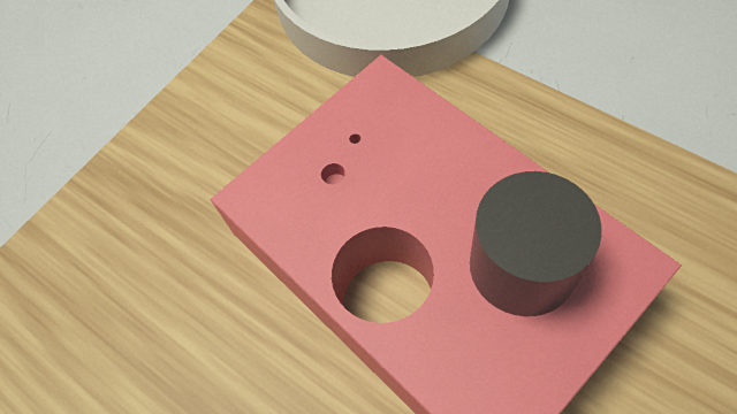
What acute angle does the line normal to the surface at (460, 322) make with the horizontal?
90 degrees
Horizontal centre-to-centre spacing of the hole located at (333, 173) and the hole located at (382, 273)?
5 centimeters
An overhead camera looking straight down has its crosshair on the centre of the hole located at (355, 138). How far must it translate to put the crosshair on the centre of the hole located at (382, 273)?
7 centimeters
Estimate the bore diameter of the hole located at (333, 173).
1 centimeter
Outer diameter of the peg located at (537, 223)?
4 centimeters
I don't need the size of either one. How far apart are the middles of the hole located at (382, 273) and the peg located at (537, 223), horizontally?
6 centimeters
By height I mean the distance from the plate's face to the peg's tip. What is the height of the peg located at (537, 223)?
4 centimeters
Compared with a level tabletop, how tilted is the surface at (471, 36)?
89 degrees
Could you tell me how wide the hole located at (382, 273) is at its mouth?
4 centimeters
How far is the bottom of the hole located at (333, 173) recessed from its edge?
1 centimeter
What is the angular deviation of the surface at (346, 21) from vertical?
90 degrees
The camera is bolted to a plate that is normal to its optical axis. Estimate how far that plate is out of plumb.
62 degrees
